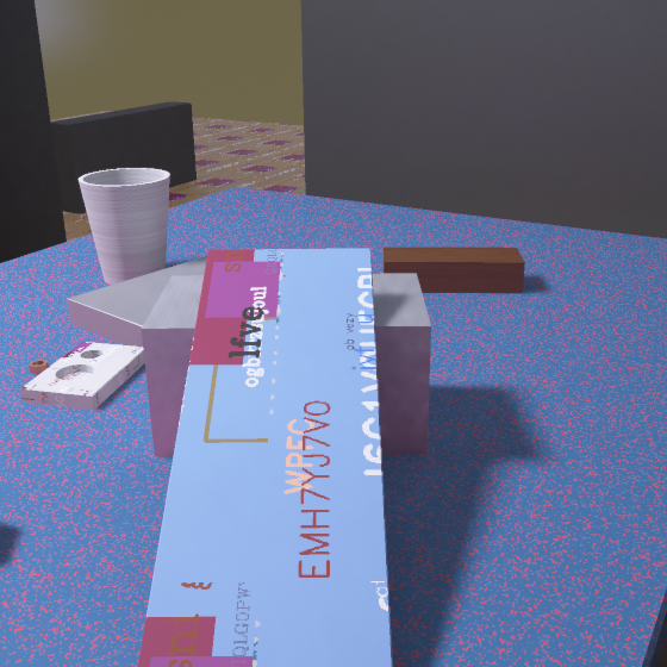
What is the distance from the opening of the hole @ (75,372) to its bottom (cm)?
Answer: 0.5
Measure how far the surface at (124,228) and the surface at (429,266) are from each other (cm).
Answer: 22.0
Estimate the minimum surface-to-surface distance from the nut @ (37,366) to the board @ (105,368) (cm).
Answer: 0.8
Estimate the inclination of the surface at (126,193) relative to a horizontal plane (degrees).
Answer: 83
